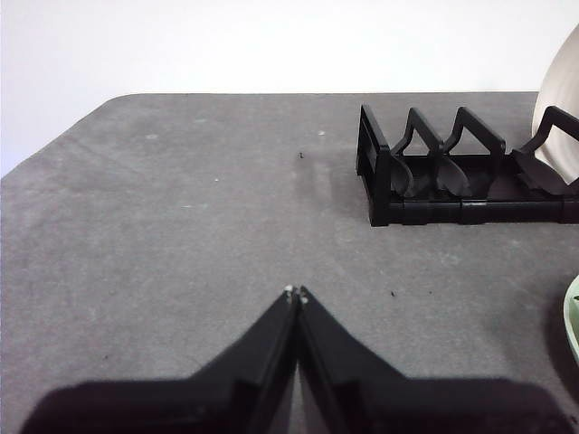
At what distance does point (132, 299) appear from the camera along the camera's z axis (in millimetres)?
304

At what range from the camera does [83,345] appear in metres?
0.269

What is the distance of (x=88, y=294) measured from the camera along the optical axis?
309 millimetres

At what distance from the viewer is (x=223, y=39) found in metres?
0.691

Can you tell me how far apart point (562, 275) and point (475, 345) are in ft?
0.377

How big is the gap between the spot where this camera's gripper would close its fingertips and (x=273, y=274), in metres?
0.195

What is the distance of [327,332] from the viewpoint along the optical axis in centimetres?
9.8

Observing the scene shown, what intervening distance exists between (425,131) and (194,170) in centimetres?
25.9

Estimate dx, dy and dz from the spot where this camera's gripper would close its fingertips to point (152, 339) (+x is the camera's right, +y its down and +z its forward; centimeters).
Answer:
(-9.5, 5.4, 14.0)

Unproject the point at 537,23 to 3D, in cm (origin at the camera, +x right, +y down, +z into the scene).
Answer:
(41.0, -33.1, 69.8)

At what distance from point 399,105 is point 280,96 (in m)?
0.204

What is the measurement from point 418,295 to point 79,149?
18.09 inches

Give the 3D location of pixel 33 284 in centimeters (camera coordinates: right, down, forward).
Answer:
(-20.2, 5.1, 31.8)

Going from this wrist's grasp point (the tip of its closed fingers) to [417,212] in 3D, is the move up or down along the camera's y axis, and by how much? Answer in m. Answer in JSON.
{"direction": "up", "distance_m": 0.032}

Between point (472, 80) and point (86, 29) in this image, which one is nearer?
point (86, 29)

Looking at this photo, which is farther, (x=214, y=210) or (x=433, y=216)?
(x=214, y=210)

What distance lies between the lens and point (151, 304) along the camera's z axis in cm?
29.9

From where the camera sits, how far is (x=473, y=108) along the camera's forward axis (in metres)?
0.668

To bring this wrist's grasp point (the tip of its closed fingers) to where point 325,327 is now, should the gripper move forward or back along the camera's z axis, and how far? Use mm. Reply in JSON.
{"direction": "back", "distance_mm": 32}

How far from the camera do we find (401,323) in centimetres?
28.3

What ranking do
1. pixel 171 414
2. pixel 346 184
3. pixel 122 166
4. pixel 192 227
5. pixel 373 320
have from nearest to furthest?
pixel 171 414 → pixel 373 320 → pixel 192 227 → pixel 346 184 → pixel 122 166

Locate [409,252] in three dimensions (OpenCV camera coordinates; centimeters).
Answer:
(9.6, 3.0, 34.8)

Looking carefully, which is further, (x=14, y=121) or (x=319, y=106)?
(x=14, y=121)

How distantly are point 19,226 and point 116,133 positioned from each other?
0.764 feet

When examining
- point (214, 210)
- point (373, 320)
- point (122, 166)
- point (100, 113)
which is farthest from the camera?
point (100, 113)

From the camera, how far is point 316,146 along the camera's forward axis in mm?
540

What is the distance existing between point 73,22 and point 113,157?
32.1 centimetres
